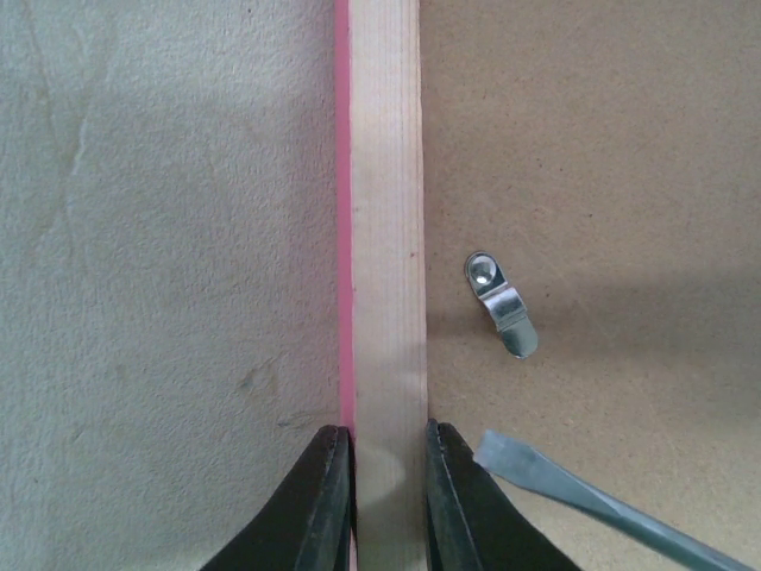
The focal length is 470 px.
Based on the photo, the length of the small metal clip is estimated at 2.6 cm.
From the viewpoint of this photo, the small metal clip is 10.0 cm away.
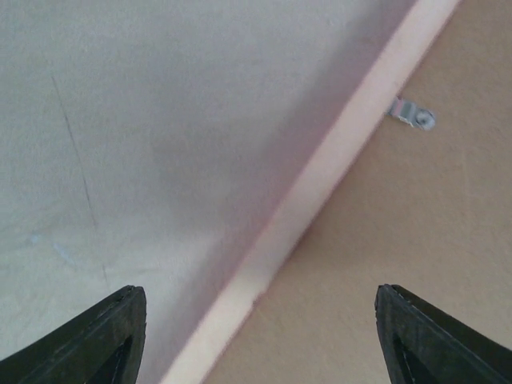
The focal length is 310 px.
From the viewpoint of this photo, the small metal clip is 13.7 cm away.
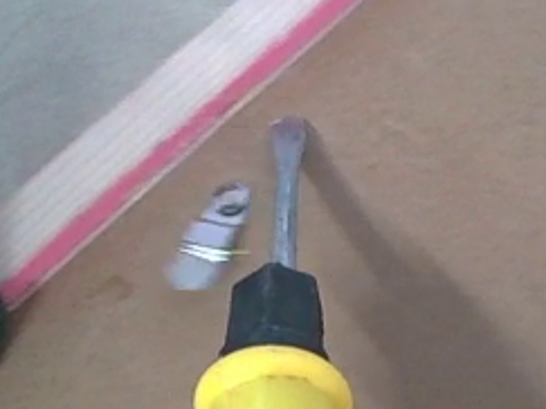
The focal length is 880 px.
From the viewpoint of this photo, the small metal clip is 15.4 cm away.
